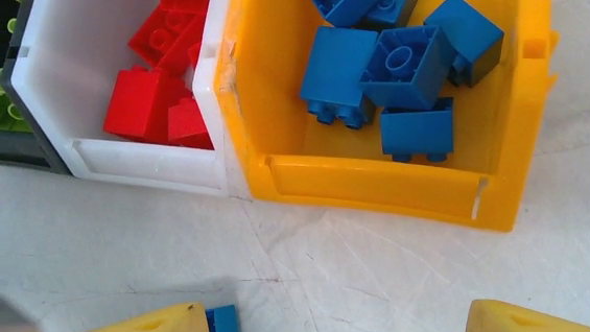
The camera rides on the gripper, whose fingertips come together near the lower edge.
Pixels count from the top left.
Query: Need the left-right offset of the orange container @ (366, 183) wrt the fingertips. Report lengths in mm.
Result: Right: 14 millimeters
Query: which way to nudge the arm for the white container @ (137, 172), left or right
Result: Left
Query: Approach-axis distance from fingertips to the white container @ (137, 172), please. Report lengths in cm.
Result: About 13.0 centimeters
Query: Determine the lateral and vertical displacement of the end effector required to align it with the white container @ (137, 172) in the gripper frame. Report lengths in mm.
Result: Left: 106 millimeters, then down: 28 millimeters
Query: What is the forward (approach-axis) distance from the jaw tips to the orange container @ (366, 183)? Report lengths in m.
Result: About 0.088 meters
